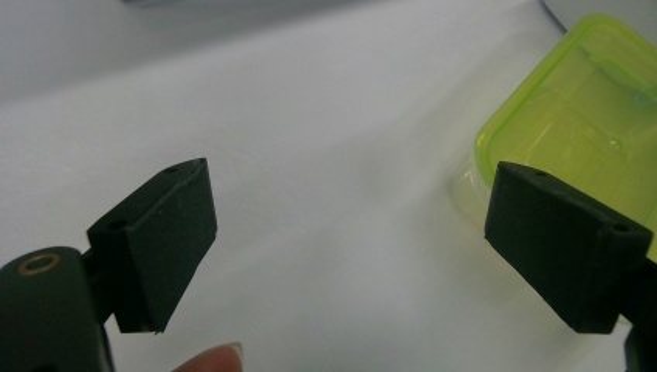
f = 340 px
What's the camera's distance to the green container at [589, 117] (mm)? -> Maybe 230 millimetres.
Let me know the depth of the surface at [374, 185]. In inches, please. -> Around 7.4 inches.
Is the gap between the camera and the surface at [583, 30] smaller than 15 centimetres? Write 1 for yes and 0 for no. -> 0
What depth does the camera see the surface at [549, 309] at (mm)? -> 183 millimetres.
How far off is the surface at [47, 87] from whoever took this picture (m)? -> The surface at [47, 87] sits about 0.173 metres away.
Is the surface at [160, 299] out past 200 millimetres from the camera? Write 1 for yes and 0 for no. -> 0
